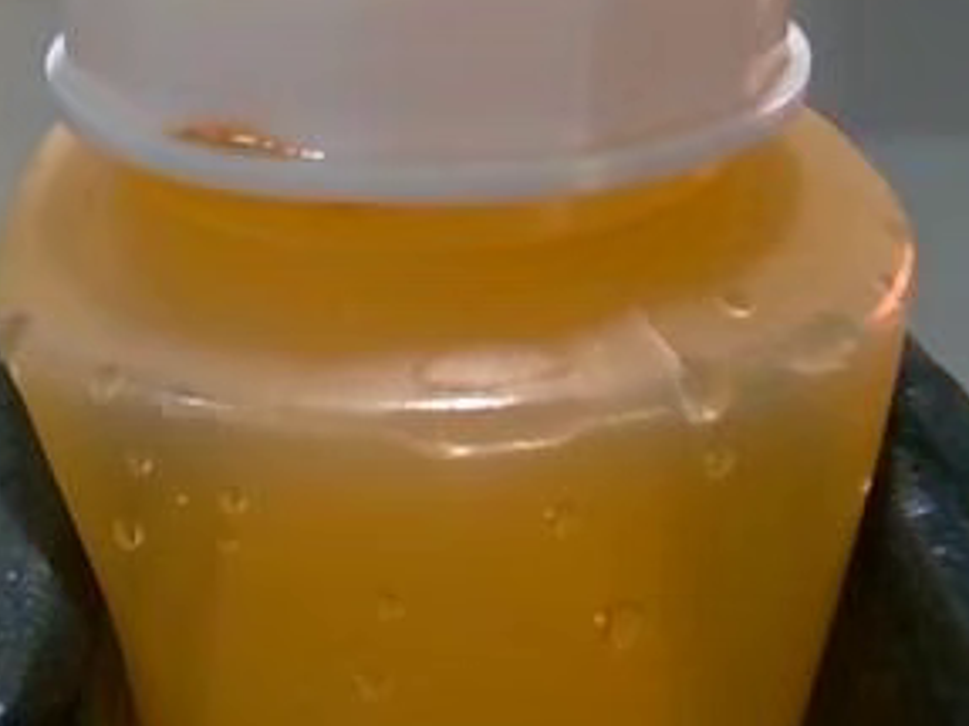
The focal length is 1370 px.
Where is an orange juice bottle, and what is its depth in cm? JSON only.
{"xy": [447, 295], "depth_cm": 5.9}
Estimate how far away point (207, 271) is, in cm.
6.2
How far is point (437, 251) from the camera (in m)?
0.060
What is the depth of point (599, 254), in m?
0.061
